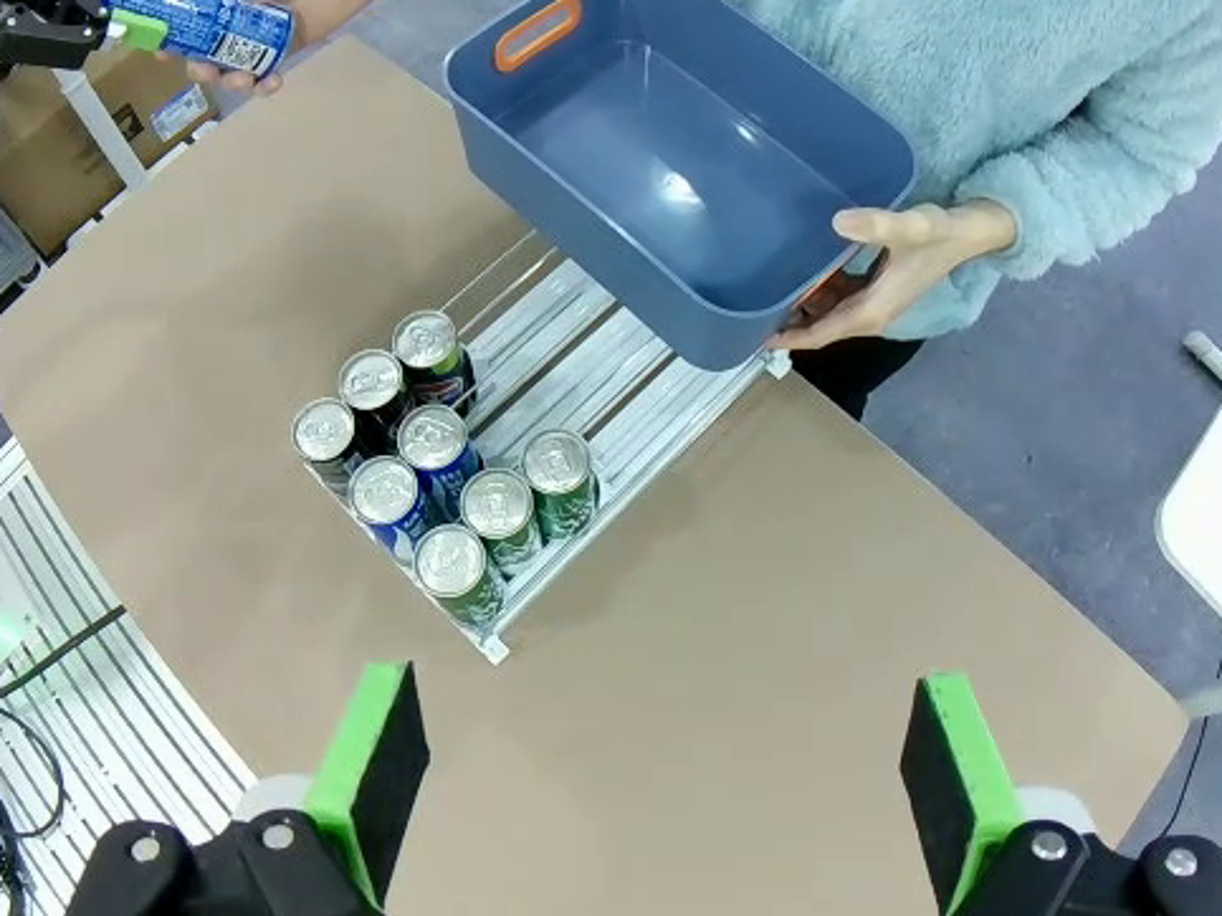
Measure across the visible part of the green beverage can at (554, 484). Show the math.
True size ≈ 4.5 cm
Edges: (531, 490), (593, 476)
Size in the image = √((593 - 531)² + (490 - 476)²) = 64 px
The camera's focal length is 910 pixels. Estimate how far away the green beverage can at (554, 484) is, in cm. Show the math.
Depth = focal length × true size / size in the image = 910 × 4.5 / 64 = 64.0 cm
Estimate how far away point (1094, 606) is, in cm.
168.6
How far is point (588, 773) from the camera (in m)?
0.697
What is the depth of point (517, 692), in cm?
72.0
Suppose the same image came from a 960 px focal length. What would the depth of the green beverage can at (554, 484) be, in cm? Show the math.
Depth = focal length × true size / size in the image = 960 × 4.5 / 64 = 67.5 cm
